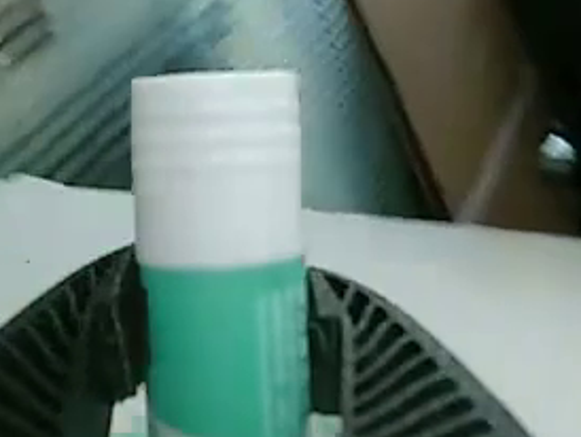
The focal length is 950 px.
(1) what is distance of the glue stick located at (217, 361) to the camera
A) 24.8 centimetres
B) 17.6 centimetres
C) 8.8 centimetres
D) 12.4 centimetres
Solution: D)
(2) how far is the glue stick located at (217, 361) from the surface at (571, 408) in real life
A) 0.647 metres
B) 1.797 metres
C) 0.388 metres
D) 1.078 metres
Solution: C)
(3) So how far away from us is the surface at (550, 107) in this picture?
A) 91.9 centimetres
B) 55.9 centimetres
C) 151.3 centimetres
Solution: C)
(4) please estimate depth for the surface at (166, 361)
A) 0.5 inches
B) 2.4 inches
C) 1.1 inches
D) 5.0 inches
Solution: D)
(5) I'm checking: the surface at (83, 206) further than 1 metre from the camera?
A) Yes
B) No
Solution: B)
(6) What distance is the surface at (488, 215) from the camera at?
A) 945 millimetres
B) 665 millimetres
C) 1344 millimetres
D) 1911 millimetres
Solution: C)
